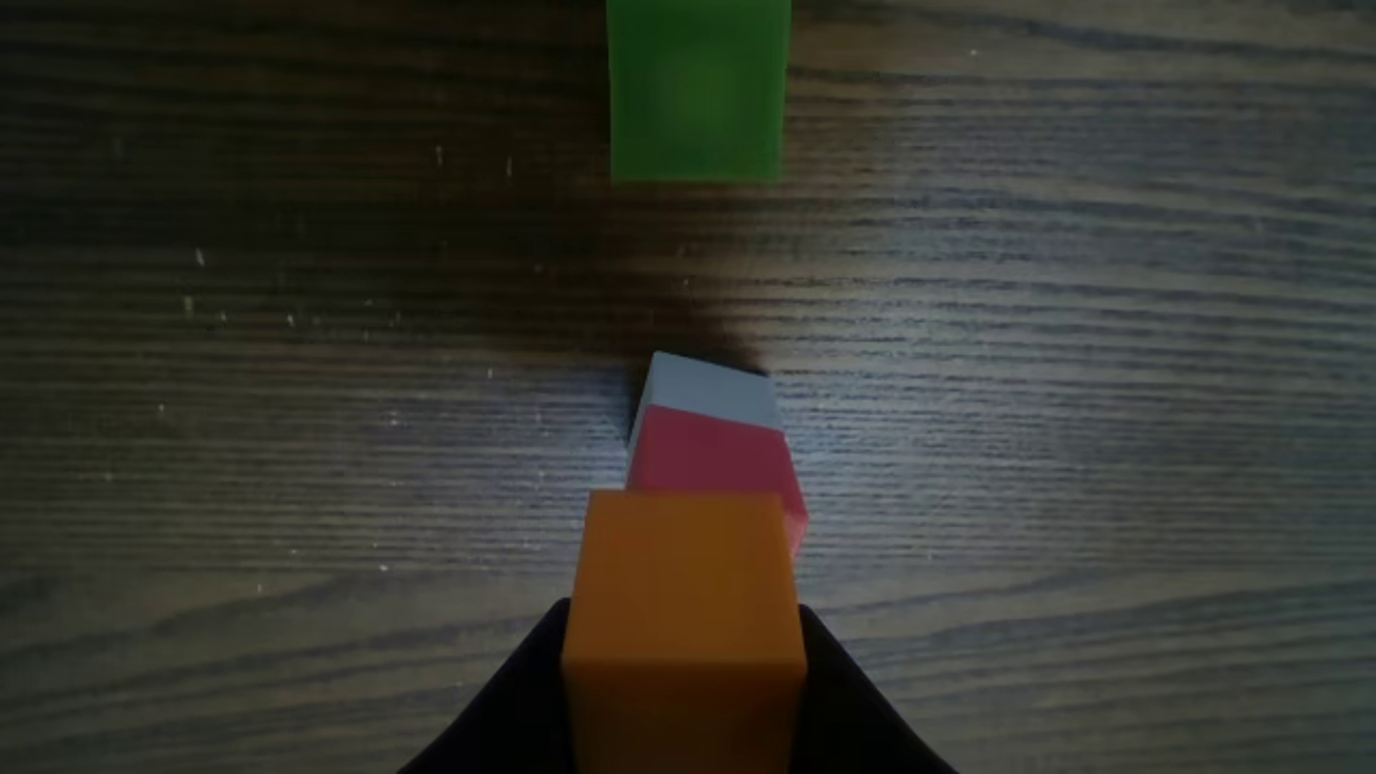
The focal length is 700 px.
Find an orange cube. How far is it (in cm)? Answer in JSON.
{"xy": [684, 663], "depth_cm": 7.5}
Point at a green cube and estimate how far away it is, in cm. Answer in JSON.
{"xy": [699, 50], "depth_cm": 10.2}
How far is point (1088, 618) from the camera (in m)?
0.177
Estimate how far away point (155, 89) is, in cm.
12.4
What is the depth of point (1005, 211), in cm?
13.5
